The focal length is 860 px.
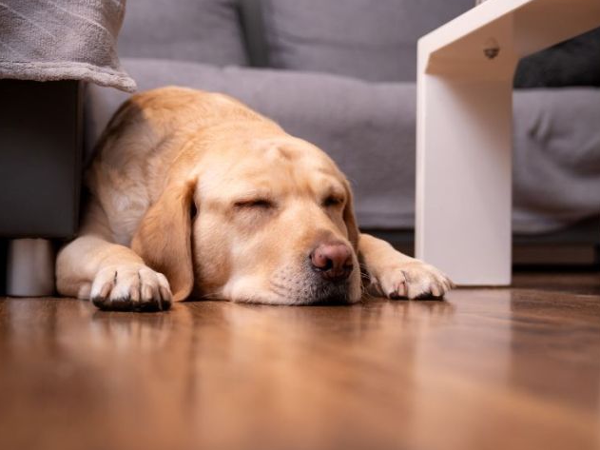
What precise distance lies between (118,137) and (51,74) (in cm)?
38

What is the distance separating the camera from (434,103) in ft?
8.03

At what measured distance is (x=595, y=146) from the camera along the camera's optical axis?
10.4 feet

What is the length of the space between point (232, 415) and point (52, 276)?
1498mm

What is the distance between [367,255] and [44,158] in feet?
2.54

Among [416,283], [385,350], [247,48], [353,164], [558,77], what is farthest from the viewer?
[247,48]

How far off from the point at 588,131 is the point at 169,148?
69.7 inches

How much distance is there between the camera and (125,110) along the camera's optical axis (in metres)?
2.31

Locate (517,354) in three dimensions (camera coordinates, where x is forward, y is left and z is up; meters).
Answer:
(1.00, -0.26, -0.15)

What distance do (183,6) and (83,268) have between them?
97.3 inches

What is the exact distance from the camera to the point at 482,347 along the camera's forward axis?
107cm

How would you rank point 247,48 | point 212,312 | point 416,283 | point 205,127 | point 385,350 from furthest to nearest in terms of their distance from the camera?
point 247,48
point 205,127
point 416,283
point 212,312
point 385,350

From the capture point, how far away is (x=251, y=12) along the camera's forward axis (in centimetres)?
462

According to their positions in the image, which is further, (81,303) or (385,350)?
(81,303)

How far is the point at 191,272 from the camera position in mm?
1845

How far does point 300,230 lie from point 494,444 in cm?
121

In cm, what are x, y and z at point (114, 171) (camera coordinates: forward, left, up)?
(214, 45, 13)

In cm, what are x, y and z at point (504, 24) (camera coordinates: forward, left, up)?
(202, -49, 48)

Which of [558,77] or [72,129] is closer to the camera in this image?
[72,129]

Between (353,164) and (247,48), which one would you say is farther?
(247,48)

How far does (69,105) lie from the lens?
6.40 ft

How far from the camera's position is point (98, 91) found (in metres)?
2.59

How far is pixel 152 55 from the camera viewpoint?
12.9 feet
